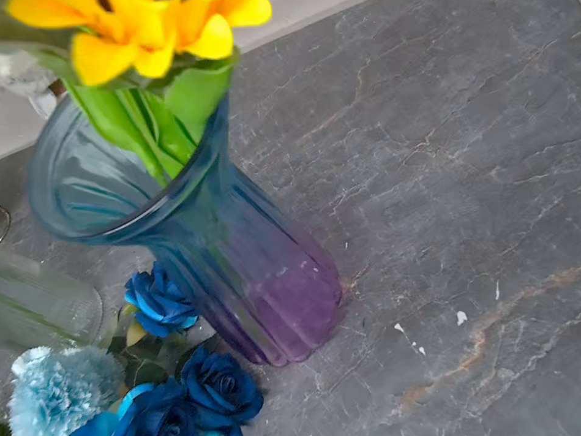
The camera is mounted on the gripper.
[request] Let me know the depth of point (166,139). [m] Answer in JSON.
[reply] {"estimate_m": 0.199}
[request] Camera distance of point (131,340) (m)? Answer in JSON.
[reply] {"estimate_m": 0.345}
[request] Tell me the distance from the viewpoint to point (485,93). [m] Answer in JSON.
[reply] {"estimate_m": 0.406}
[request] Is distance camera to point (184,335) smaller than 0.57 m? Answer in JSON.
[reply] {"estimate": true}
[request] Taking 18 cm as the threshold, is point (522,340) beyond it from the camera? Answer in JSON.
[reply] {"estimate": true}
